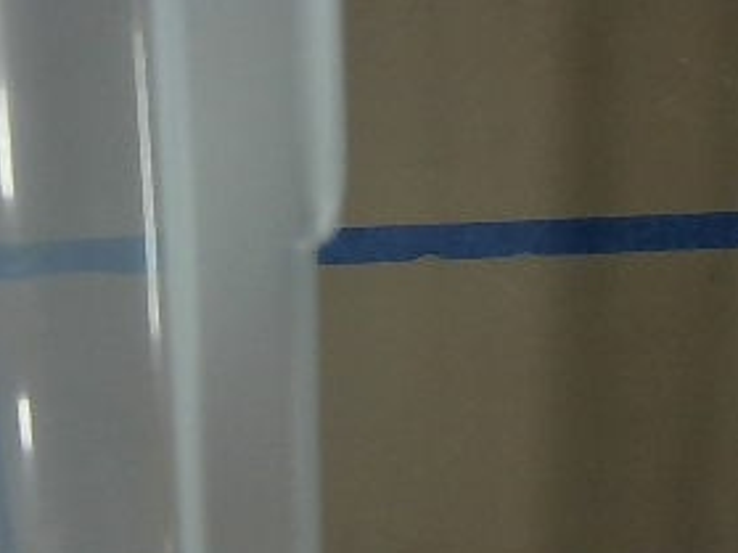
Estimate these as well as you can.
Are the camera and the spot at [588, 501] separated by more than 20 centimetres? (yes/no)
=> Yes.
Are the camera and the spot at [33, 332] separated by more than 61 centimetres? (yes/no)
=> No.
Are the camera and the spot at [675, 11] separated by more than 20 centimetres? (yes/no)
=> Yes.
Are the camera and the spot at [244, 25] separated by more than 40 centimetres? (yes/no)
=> No.
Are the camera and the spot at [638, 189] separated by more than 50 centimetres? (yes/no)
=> No.
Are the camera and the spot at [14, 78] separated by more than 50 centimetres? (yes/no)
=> No.
